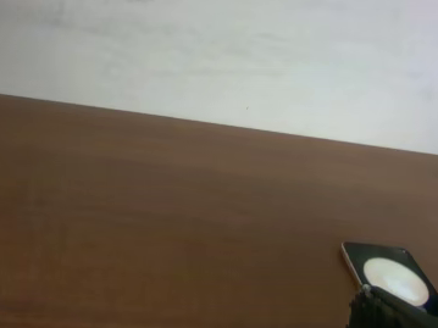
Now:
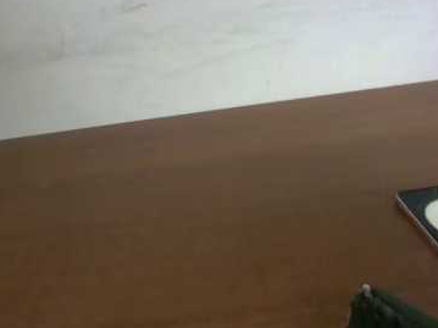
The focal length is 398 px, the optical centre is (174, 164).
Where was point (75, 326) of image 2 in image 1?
[9, 300]
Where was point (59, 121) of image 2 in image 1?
[34, 88]
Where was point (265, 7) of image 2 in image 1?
[265, 38]
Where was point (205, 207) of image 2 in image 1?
[164, 212]
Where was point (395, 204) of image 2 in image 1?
[339, 252]
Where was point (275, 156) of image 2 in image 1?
[239, 180]
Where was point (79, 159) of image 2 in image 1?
[47, 131]
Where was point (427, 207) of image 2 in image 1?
[366, 262]
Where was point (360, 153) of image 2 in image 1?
[317, 197]
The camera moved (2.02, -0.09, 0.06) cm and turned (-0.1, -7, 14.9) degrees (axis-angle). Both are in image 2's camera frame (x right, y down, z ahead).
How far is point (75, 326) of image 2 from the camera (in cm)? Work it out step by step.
Match in image 1: (9, 300)
Lens distortion: small
Corrected for the turn = (9, 300) rotated by (0.1, 7, -14.9) degrees = (101, 325)
Shift in x = 101 − 75 = 26 px
Pixels from centre = 101 − 174 = -73 px
Depth = (focal length × move right − pixels from centre × move ahead) ÷ shift = (398 × 2.02 − (-73) × 0.06) ÷ 26 = (803.96 − (-4.38)) ÷ 26 = 808.34 ÷ 26 = 31.1 cm
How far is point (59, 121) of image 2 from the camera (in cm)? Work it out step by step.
Match in image 1: (34, 88)
Lens distortion: small
Corrected for the turn = (34, 88) rotated by (0.1, 7, -14.9) degrees = (72, 121)
Shift in x = 72 − 59 = 13 px
Pixels from centre = 72 − 174 = -102 px
Depth = (focal length × move right − pixels from centre × move ahead) ÷ shift = (398 × 2.02 − (-102) × 0.06) ÷ 13 = (803.96 − (-6.12)) ÷ 13 = 810.08 ÷ 13 = 62.3 cm
